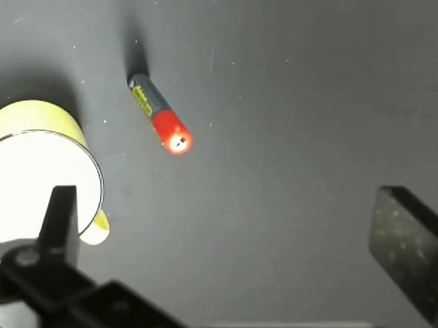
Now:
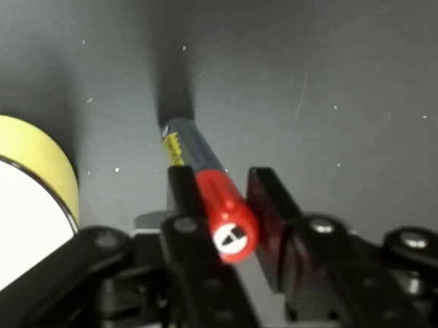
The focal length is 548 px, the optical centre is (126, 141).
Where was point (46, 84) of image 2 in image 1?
[54, 75]
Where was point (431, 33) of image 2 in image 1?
[286, 7]
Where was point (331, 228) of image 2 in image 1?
on the gripper
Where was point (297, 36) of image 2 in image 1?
[204, 22]
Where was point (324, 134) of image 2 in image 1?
[229, 78]
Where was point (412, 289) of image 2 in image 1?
on the gripper
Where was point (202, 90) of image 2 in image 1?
[151, 63]
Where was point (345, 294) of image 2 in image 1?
on the gripper
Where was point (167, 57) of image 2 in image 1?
[126, 47]
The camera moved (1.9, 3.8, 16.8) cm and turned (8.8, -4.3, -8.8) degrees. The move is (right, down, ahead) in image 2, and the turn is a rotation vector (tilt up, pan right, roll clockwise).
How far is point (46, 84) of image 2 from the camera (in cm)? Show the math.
In image 1: (54, 75)
Lens distortion: small
Corrected for the turn = (54, 75) rotated by (-8.8, 4.3, 8.8) degrees = (100, 152)
Disparity in y = 152 - 84 = 68 px
Pixels from centre = 152 - 141 = 11 px
Depth = (focal length * move down - pixels from centre * move ahead) / disparity = (548 * 3.8 - 11 * 16.8) / 68 = (2082.4 - 184.8) / 68 = 1897.6 / 68 = 27.9 cm
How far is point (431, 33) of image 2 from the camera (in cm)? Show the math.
In image 1: (286, 7)
Lens distortion: small
Corrected for the turn = (286, 7) rotated by (-8.8, 4.3, 8.8) degrees = (340, 120)
Disparity in x = 340 - 431 = -91 px
Pixels from centre = 340 - 126 = 214 px
Depth = (focal length * move right - pixels from centre * move ahead) / disparity = (548 * 1.9 - 214 * 16.8) / (-91) = (1041.2 - 3595.2) / (-91) = -2554 / (-91) = 28.1 cm
